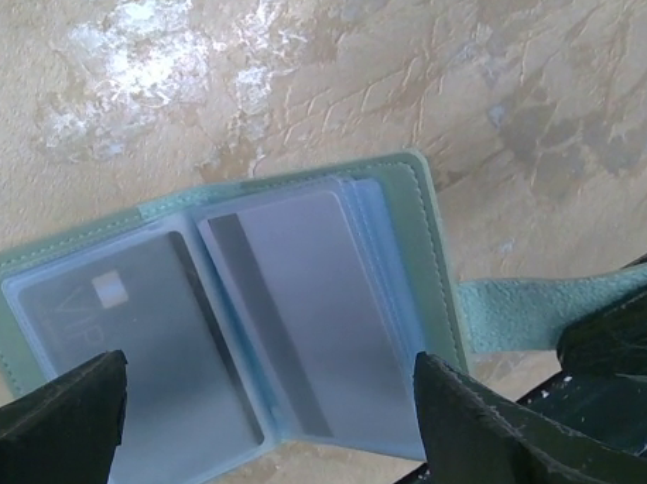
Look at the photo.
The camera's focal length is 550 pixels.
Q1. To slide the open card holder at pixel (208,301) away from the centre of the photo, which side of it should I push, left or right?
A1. Right.

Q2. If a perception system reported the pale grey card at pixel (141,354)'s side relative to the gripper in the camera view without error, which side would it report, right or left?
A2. Left.

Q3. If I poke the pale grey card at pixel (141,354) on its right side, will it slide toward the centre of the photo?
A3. No.

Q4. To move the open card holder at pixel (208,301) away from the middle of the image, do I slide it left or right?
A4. Left.

